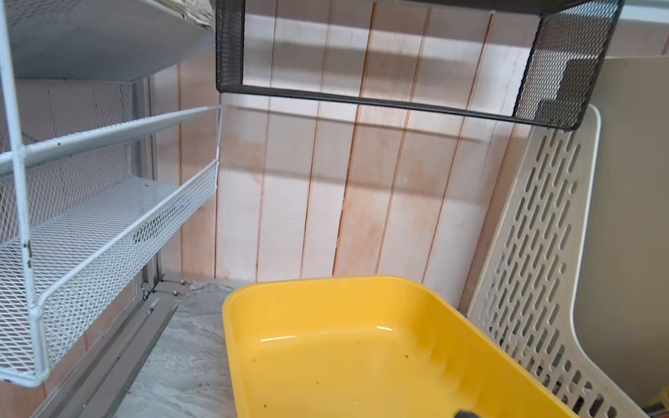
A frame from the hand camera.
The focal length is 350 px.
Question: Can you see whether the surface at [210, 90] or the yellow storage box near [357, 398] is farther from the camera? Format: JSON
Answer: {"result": "surface at [210, 90]"}

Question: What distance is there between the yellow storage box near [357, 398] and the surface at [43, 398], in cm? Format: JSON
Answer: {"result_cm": 32.0}

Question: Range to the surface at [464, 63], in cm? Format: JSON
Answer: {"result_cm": 47.8}

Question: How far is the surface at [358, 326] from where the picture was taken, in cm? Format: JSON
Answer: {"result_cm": 43.4}

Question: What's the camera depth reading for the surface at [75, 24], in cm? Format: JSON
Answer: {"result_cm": 19.2}

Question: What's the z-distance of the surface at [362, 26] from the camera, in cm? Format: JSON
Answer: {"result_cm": 45.6}

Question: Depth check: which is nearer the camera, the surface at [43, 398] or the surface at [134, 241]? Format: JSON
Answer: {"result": "surface at [134, 241]"}

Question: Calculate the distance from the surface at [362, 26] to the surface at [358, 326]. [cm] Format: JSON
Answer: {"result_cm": 34.8}

